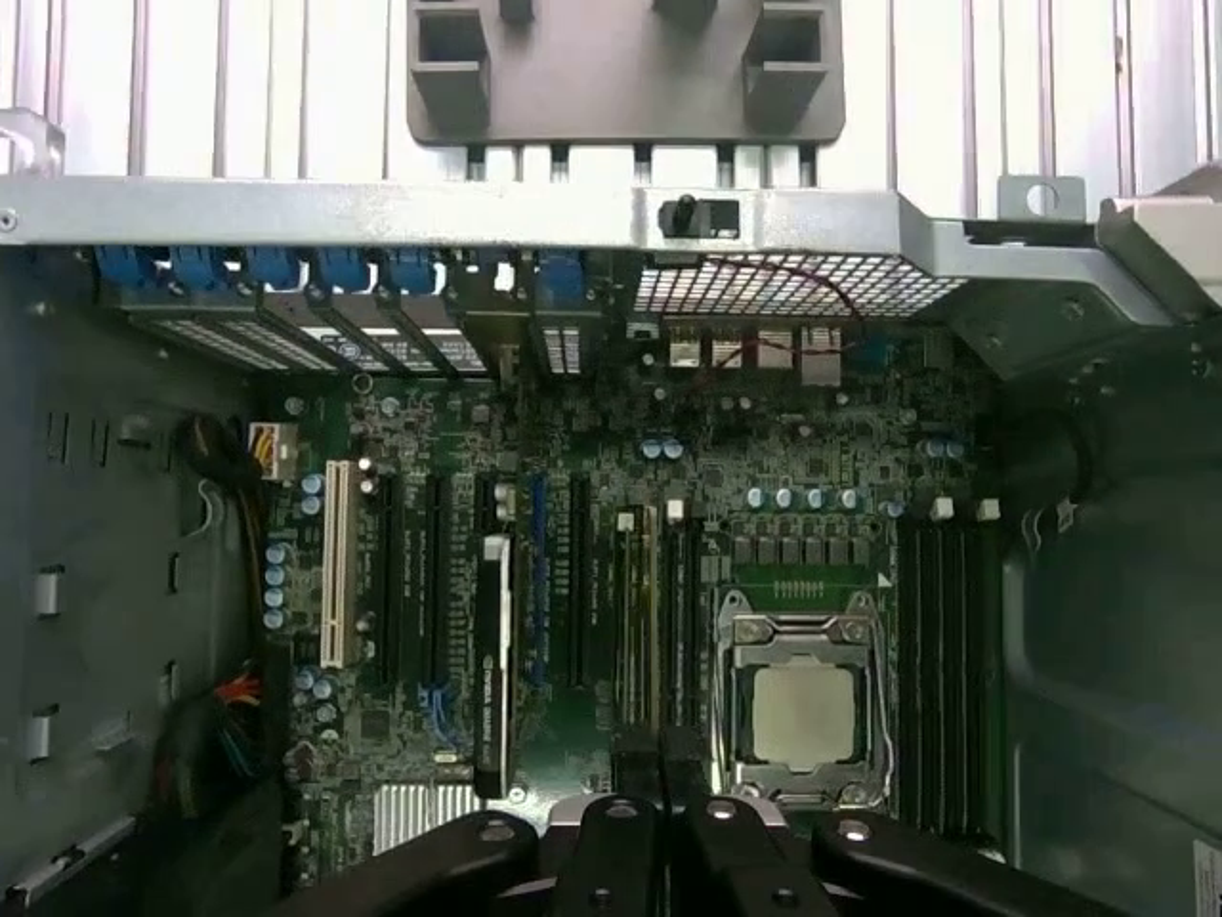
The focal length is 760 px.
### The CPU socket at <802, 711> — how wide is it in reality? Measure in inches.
2.9 in.

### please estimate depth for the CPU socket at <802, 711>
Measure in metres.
0.321 m.

